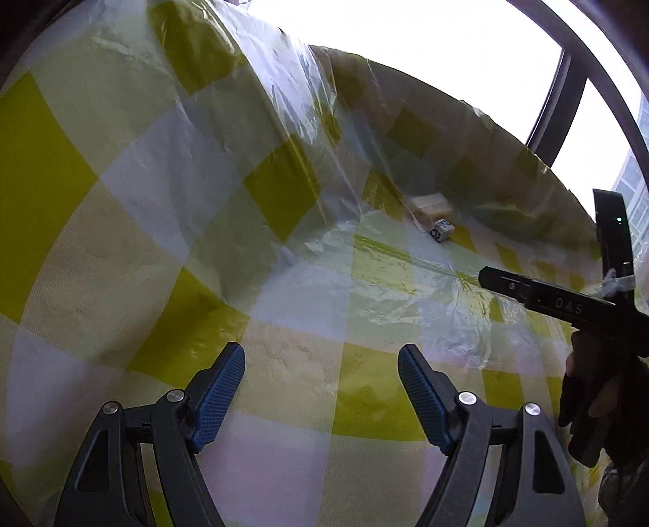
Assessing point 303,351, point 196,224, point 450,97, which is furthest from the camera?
point 450,97

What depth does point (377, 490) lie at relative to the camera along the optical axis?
87mm

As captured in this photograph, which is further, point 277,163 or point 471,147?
point 471,147

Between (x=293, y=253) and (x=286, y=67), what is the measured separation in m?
0.15

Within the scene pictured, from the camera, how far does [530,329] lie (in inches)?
7.93

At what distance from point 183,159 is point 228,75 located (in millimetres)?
53

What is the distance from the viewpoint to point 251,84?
0.10 meters

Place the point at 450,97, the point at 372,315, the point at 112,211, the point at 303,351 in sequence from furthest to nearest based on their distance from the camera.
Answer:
the point at 450,97, the point at 372,315, the point at 303,351, the point at 112,211

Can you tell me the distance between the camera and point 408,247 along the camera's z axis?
227mm

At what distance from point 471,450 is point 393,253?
0.18 meters

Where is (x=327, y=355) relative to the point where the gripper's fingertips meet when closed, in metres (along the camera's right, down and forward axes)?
(0.004, 0.007, 0.003)

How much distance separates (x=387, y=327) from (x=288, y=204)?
104mm

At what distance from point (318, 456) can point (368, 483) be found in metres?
0.03

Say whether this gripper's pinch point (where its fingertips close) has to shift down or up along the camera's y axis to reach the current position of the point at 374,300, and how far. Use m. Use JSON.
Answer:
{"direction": "up", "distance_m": 0.021}

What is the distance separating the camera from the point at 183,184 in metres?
0.09

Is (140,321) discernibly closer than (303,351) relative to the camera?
Yes

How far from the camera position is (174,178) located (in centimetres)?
8.6

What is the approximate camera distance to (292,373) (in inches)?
4.78

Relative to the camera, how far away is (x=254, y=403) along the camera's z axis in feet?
0.35

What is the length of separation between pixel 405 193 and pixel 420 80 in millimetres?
177

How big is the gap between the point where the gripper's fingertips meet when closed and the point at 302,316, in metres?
0.02

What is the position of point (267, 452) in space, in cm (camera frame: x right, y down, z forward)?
(-2.4, 7.8, 9.2)

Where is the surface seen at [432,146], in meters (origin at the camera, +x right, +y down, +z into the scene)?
(0.150, -0.177, 0.276)

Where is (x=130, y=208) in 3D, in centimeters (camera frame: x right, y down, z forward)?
(-6.9, -2.6, 6.9)

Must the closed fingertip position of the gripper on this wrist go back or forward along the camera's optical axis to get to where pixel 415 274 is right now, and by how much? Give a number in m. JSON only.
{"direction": "forward", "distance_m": 0.073}

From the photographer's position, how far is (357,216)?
233mm

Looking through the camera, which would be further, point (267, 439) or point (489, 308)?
point (489, 308)
